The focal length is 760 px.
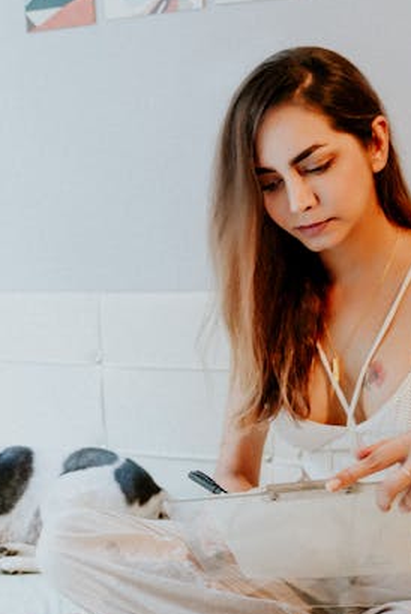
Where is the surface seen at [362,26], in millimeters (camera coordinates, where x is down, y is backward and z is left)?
(-559, -1569, -313)

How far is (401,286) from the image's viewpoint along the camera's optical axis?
3.48 feet

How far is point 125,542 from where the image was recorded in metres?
1.19

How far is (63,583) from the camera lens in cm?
114

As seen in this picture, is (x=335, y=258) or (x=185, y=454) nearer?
(x=335, y=258)

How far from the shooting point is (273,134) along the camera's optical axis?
1.00 m

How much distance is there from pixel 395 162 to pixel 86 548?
737 millimetres

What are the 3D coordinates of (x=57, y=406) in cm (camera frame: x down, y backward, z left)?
(25, -188, 36)

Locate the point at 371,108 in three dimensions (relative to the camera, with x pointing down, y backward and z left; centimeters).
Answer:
(-26, -104, -22)

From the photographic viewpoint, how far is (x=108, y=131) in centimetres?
181

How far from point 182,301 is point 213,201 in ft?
2.06

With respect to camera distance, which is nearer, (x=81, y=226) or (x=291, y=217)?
(x=291, y=217)

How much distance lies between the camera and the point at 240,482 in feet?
4.07

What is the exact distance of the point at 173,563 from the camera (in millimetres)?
1102

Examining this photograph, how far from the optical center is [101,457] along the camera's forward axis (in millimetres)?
1592

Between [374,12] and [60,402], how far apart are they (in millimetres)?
1113

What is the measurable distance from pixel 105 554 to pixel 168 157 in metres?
0.96

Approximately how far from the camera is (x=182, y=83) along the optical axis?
1.74 metres

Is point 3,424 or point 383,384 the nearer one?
point 383,384

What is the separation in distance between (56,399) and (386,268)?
1.03 meters

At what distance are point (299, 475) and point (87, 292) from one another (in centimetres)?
71
